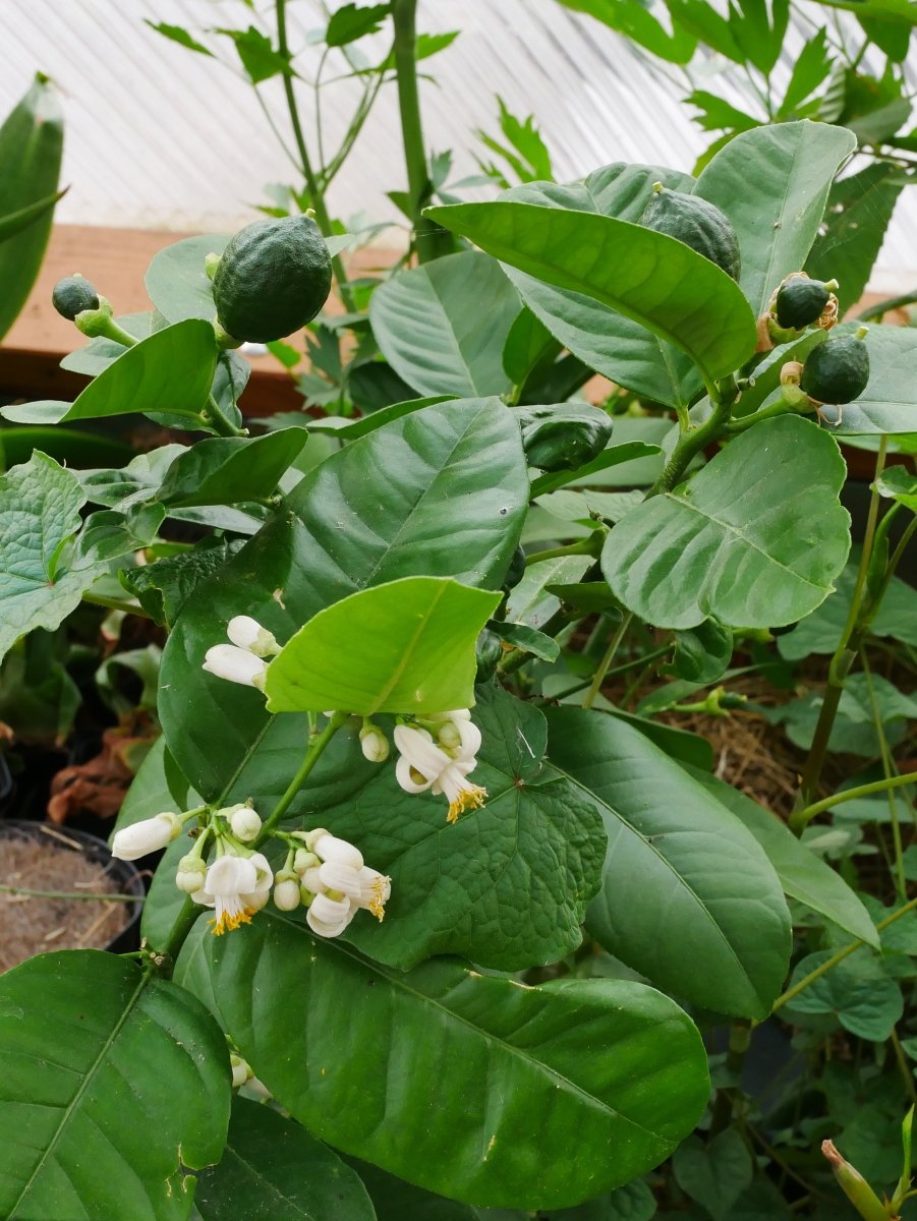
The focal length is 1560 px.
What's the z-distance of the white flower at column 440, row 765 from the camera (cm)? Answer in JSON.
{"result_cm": 35.7}
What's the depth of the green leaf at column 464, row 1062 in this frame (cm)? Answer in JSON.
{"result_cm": 38.7}
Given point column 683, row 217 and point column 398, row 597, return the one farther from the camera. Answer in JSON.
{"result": "point column 683, row 217"}
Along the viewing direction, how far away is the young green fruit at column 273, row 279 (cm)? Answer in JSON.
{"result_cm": 37.7}
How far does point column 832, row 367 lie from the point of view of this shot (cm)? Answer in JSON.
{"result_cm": 36.9}
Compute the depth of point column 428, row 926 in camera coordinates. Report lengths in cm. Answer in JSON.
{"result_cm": 38.3}
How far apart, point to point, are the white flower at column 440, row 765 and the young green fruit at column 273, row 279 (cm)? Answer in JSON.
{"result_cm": 12.5}
